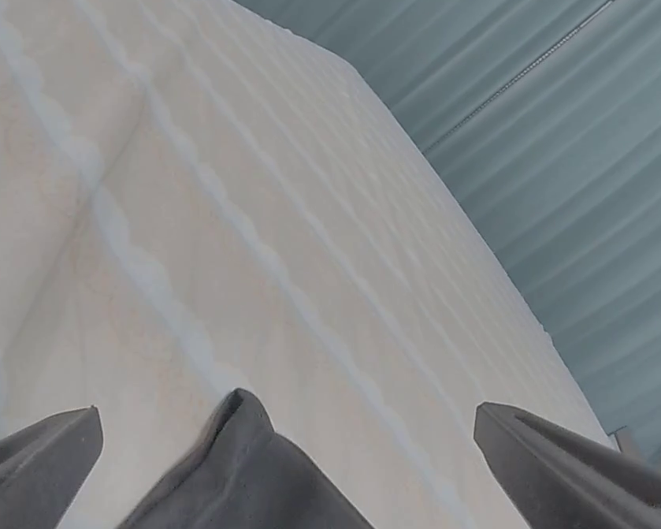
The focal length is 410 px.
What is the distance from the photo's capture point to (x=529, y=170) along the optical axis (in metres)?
1.23

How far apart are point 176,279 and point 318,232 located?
0.14 m

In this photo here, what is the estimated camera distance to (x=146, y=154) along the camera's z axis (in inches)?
7.08

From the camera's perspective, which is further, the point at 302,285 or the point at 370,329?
the point at 370,329

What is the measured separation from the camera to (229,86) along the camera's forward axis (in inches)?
12.10

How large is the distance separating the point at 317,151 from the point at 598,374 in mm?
1454

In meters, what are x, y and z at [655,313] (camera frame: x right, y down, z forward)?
(1.117, 0.192, 1.210)

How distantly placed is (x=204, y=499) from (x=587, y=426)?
3.143ft

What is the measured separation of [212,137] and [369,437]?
0.20 metres

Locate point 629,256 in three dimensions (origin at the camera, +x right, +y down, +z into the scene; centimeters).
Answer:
(98.5, -0.3, 119.3)

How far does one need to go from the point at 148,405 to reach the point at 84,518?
0.131 feet

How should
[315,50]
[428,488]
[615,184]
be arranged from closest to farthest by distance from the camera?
[428,488], [315,50], [615,184]

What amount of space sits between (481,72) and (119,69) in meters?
1.25

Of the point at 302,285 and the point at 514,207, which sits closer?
the point at 302,285

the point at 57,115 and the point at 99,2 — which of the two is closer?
the point at 57,115

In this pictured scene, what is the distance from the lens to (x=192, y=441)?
0.408 feet

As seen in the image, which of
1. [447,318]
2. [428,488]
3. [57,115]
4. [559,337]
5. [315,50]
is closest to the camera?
[57,115]

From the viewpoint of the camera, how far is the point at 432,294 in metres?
0.41

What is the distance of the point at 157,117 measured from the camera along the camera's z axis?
0.20 m

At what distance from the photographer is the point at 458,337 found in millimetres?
400

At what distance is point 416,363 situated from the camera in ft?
0.95

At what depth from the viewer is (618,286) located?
4.035 feet

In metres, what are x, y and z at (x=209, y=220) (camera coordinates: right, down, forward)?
(-0.059, -0.021, 0.194)
